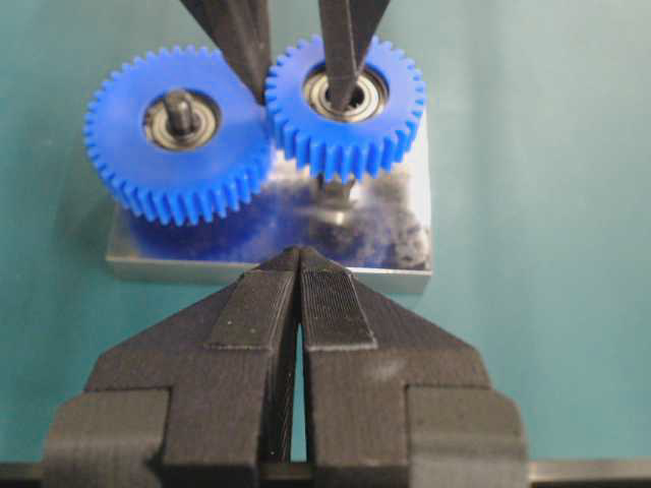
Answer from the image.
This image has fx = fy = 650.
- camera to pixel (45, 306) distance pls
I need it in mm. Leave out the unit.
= 284
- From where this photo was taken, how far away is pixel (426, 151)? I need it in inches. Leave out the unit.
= 11.8
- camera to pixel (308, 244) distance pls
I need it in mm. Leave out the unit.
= 277
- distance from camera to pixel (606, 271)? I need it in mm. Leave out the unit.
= 294
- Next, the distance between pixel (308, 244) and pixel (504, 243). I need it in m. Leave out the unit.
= 0.093
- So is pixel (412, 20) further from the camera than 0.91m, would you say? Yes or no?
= no
